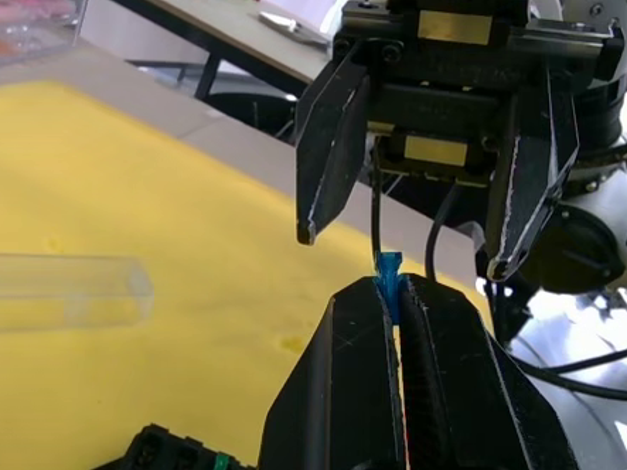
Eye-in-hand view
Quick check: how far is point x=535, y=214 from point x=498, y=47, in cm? The distance is about 5.6 centimetres.
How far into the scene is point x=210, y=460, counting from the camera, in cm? 22.2 centimetres or so.
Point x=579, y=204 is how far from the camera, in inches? Point x=579, y=204 sits about 11.8 inches away.
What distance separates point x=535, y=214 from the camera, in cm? Roughly 12.0 centimetres.
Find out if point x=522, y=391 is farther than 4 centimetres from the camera yes
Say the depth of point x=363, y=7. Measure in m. Approximately 0.164 metres.
